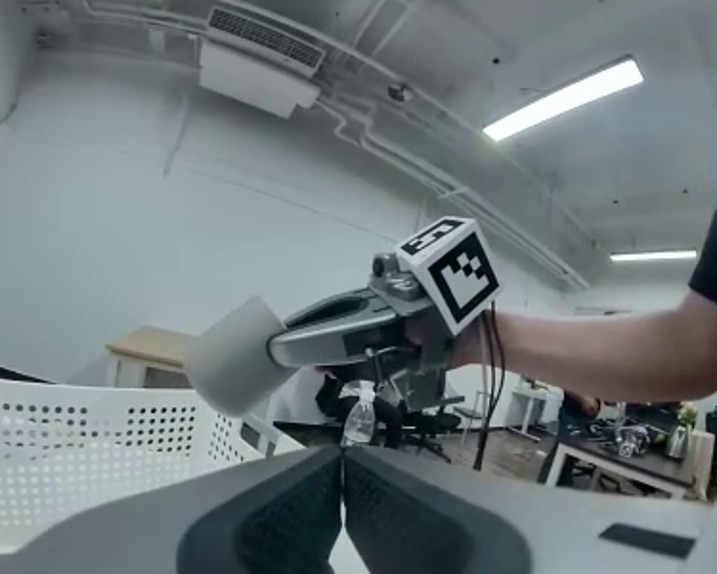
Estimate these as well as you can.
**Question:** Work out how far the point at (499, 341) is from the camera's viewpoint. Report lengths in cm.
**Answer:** 25.8 centimeters

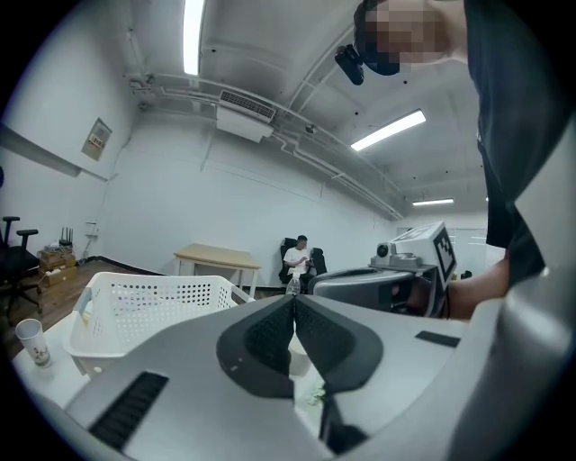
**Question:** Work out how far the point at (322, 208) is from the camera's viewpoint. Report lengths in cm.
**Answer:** 324.9 centimeters

